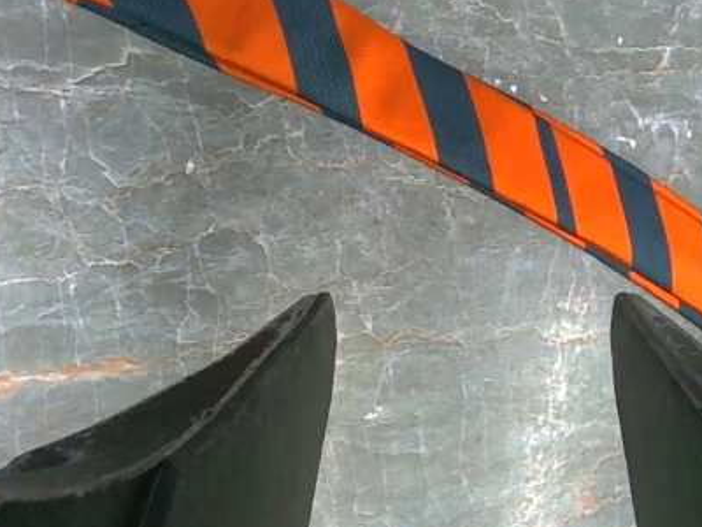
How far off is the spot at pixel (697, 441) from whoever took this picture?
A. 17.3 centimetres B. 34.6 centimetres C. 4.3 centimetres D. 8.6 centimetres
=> D
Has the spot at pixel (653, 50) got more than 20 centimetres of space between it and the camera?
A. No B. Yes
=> B
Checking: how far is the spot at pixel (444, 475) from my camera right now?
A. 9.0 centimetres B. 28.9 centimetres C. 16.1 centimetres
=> B
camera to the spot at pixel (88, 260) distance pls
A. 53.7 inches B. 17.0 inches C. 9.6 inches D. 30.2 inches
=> C
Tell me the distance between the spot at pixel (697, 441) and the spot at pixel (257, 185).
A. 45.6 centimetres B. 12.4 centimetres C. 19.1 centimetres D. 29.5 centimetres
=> C
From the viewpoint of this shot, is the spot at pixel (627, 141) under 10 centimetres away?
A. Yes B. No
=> B
